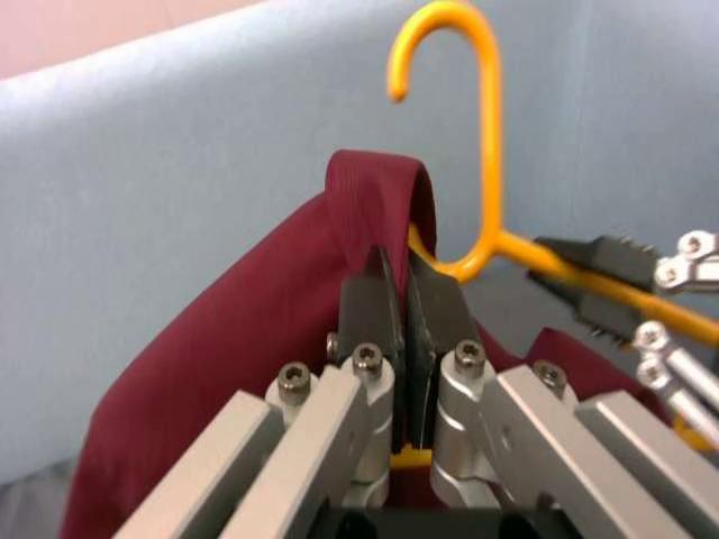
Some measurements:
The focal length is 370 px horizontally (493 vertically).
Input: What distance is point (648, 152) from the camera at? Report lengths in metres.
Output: 0.493 metres
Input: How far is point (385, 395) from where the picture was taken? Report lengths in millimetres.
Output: 86 millimetres
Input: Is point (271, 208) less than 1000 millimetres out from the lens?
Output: Yes
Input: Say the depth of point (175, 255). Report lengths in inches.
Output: 19.6 inches
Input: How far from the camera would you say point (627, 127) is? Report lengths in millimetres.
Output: 511 millimetres
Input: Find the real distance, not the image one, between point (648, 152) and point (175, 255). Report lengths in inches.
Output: 25.7 inches
